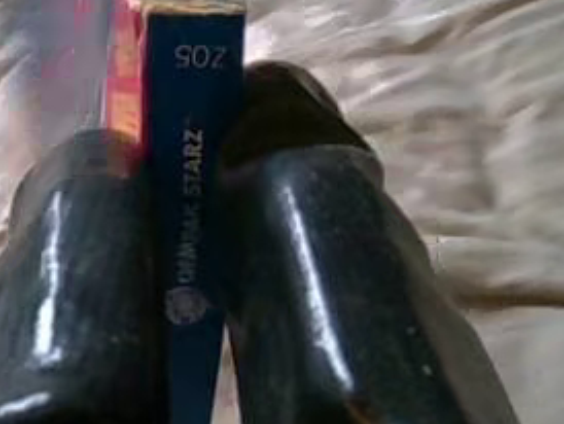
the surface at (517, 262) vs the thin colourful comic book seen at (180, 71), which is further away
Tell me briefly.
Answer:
Farther: the surface at (517, 262)
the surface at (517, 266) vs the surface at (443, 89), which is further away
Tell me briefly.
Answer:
Farther: the surface at (443, 89)
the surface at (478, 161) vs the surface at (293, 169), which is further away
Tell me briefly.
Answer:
Farther: the surface at (478, 161)
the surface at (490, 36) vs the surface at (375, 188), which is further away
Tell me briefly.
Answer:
Farther: the surface at (490, 36)
